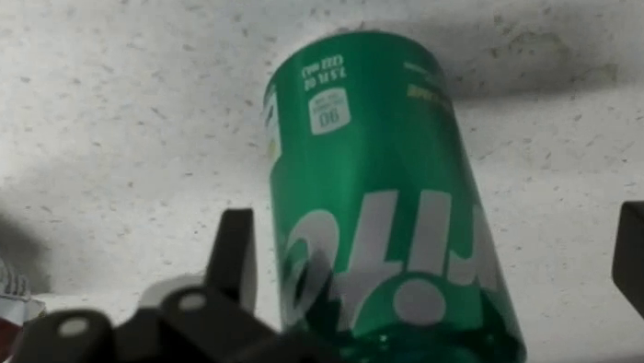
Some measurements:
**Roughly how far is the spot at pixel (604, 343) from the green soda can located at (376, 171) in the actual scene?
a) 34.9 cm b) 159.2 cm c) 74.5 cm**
a) 34.9 cm

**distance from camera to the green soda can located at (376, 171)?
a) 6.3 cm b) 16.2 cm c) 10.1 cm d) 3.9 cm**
b) 16.2 cm

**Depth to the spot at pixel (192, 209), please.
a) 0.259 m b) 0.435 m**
a) 0.259 m

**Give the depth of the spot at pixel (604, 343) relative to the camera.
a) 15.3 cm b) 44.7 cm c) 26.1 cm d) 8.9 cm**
b) 44.7 cm

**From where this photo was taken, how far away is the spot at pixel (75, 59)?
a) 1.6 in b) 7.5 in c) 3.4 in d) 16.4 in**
b) 7.5 in

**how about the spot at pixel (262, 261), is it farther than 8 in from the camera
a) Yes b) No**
a) Yes

